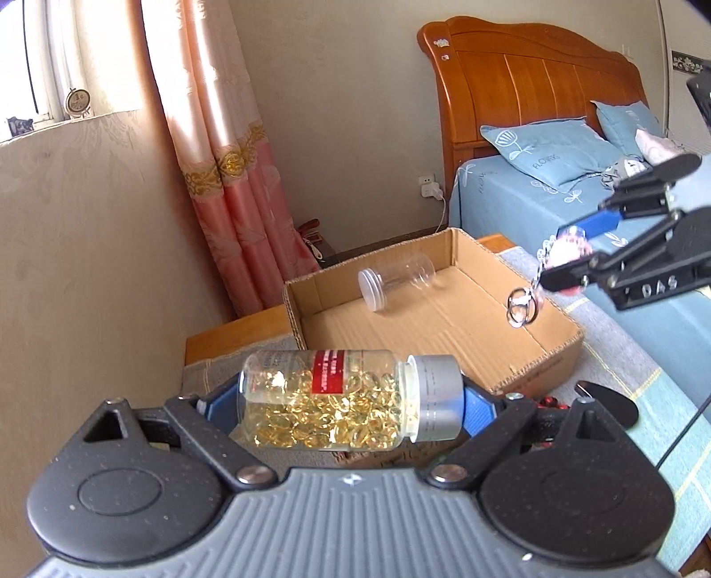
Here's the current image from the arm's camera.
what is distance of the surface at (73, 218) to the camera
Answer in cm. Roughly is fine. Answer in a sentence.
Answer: Along the camera's viewing axis, the surface at (73, 218) is 23 cm out.
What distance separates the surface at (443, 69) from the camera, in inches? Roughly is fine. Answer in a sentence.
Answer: The camera sees the surface at (443, 69) at a depth of 40 in.
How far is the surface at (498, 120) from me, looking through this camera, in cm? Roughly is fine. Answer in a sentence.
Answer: In this image, the depth of the surface at (498, 120) is roughly 115 cm.
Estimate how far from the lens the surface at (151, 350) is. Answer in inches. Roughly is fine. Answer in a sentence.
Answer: The depth of the surface at (151, 350) is 13 in.
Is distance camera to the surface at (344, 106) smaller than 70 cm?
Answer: no
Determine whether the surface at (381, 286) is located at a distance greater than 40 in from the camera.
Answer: no
